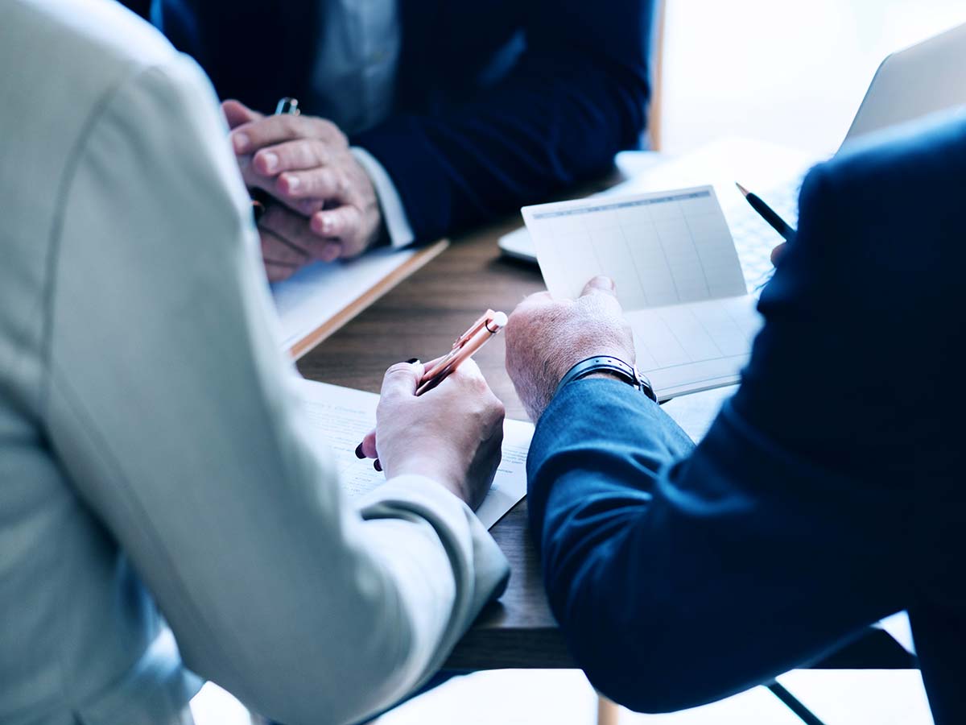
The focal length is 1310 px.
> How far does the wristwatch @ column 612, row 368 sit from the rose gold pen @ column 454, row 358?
12.0 centimetres.
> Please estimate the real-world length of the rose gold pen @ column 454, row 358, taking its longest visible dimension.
14.7 centimetres.
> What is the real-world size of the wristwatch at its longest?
5.8 centimetres.
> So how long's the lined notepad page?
20.7 centimetres.
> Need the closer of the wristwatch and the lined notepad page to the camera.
The wristwatch.
